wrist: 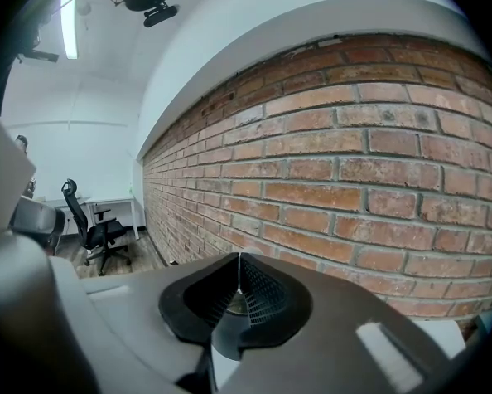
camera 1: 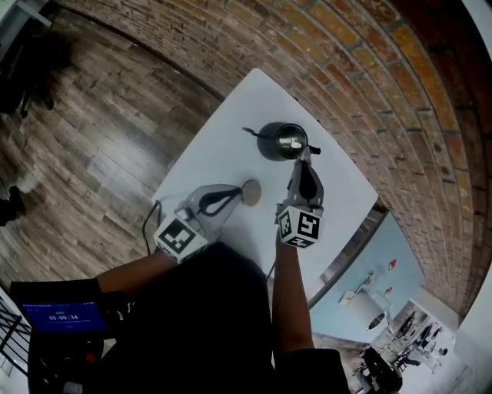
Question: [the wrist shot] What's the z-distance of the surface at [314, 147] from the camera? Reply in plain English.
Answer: Roughly 24.6 centimetres.

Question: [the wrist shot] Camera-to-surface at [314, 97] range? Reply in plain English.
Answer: The surface at [314, 97] sits about 22.5 centimetres away.

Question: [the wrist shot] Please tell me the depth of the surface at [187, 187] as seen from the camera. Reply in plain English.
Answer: Its depth is about 63.1 centimetres.

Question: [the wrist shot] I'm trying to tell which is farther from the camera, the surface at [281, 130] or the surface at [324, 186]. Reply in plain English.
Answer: Farther: the surface at [281, 130]

